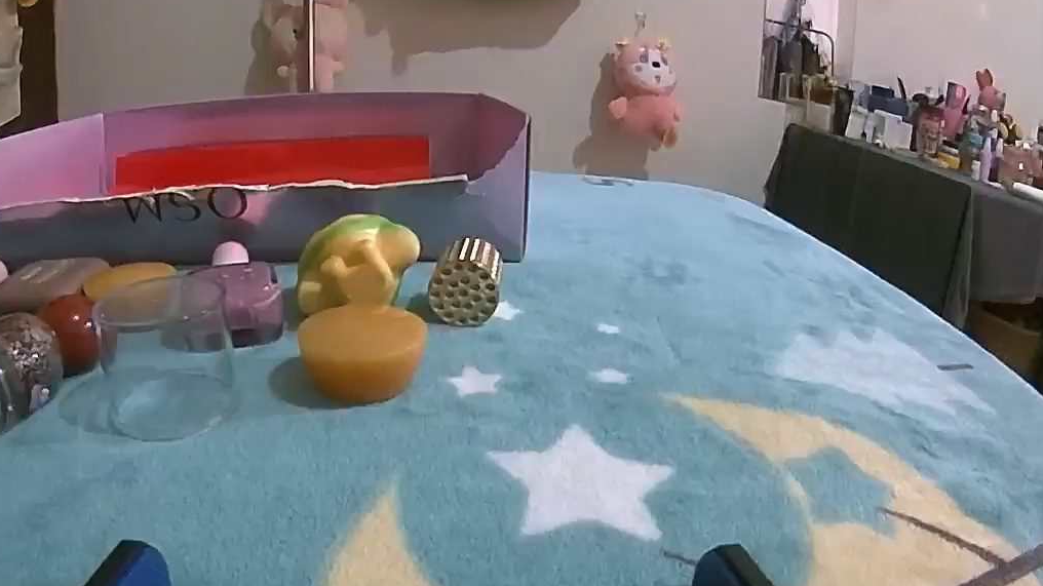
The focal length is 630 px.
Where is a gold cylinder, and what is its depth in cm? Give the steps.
Location: (466, 281)
Edge pixels: (429, 278), (500, 284)
Size in the image = sqrt((500 - 429)**2 + (284 - 278)**2) = 71 px
Physical size ~ 2.5 cm
Depth = focal length * physical size / size in the image = 630 * 2.5 / 71 = 22.2 cm
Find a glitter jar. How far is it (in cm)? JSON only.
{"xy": [9, 368], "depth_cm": 15.1}
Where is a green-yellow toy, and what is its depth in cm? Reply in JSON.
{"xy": [358, 266], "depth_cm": 20.8}
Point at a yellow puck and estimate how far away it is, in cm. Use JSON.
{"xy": [363, 353], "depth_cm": 16.8}
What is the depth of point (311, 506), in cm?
13.5
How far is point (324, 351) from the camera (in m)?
0.169
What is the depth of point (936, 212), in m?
0.815
